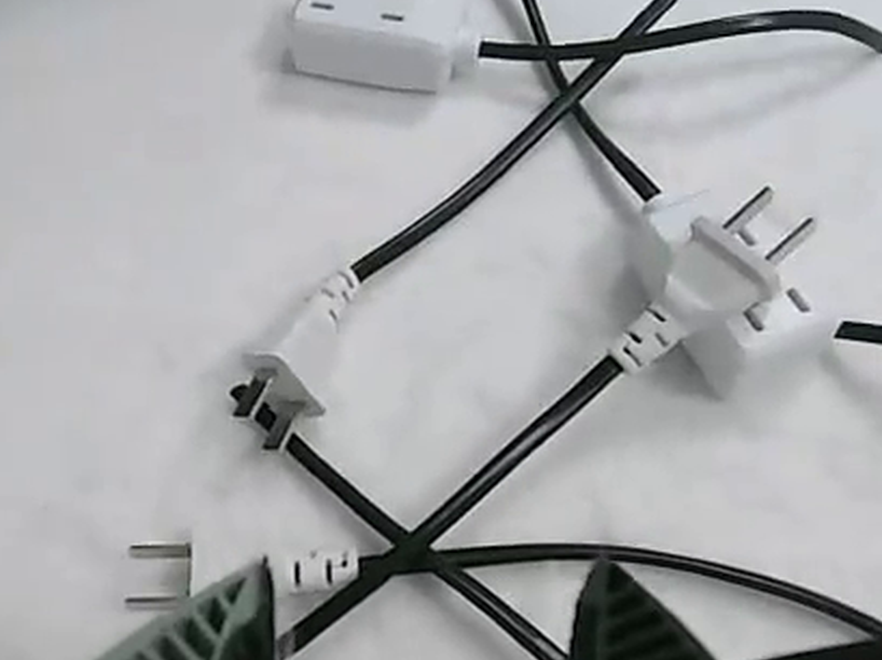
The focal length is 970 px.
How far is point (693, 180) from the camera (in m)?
0.279
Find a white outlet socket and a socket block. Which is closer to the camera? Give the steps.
White outlet socket: at (378, 24), depth: about 29.2 cm
Socket block: at (775, 341), depth: about 23.1 cm
Depths: 23.1 < 29.2
Answer: socket block
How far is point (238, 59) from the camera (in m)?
0.317
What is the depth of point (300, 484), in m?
0.245
